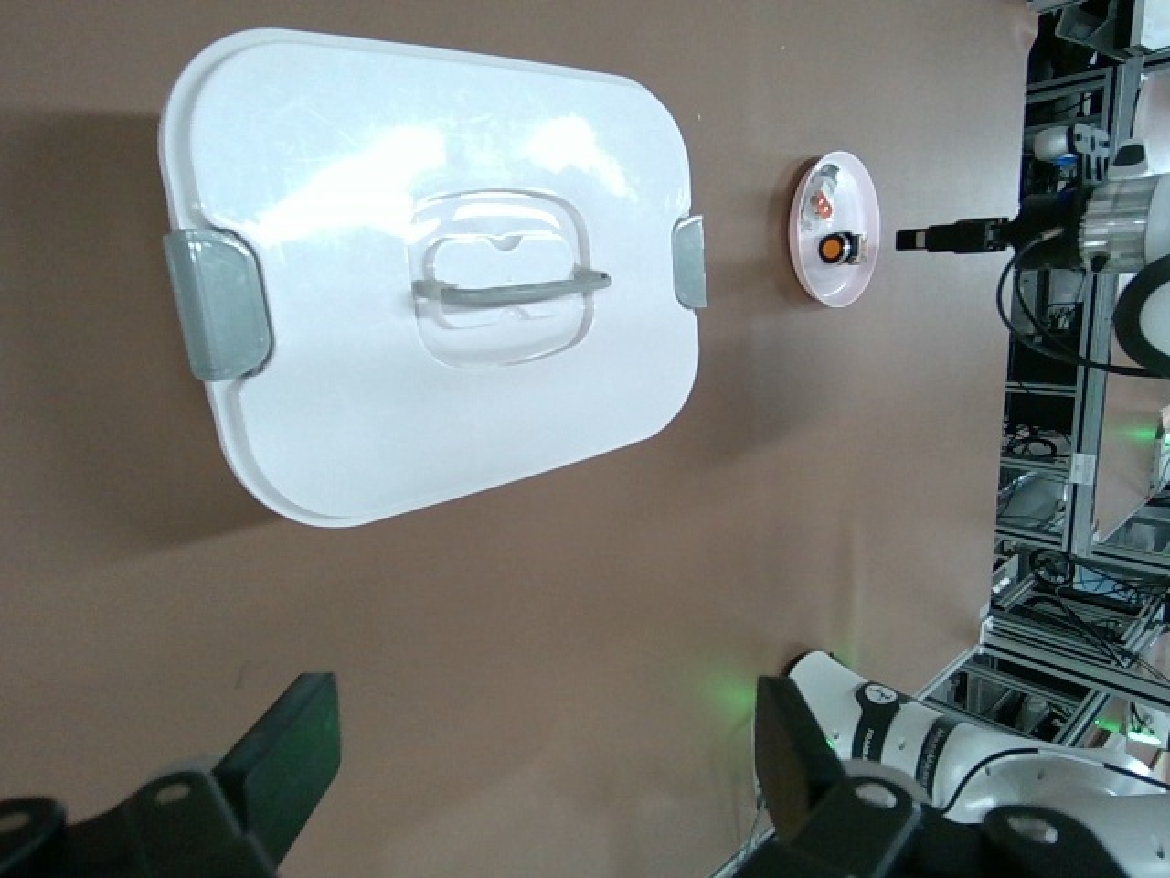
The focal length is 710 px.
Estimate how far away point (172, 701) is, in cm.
46.1
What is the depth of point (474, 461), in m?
0.41
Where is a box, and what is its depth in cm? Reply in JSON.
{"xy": [432, 385], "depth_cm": 38.4}
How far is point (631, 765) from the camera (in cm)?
76.8
